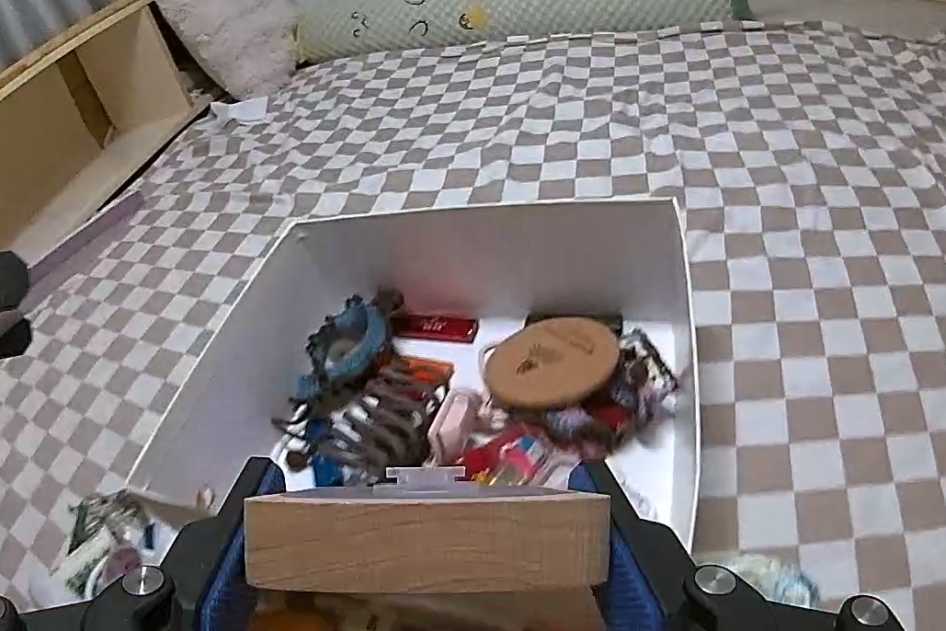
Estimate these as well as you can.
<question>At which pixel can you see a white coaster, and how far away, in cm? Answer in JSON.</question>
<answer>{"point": null, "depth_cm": null}</answer>
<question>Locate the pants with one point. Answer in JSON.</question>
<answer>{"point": null}</answer>
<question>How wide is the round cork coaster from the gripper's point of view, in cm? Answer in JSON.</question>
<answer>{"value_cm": 10.0}</answer>
